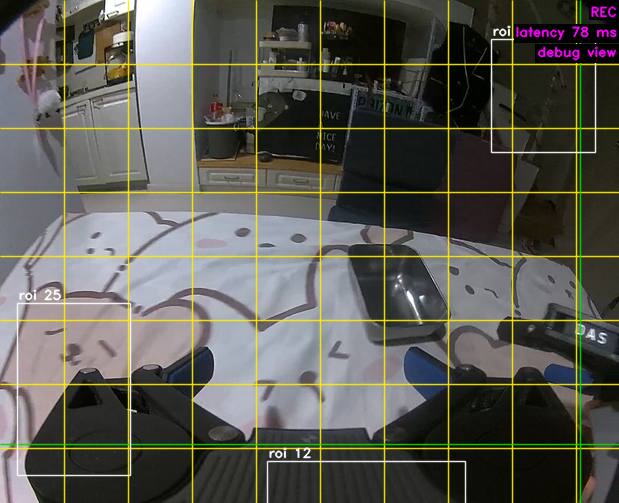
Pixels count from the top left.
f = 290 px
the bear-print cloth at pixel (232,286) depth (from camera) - 36 cm
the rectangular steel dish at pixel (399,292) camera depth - 38 cm
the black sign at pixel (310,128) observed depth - 172 cm
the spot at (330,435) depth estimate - 6 cm
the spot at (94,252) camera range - 38 cm
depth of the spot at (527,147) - 155 cm
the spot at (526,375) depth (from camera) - 8 cm
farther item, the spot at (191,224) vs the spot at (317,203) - the spot at (317,203)
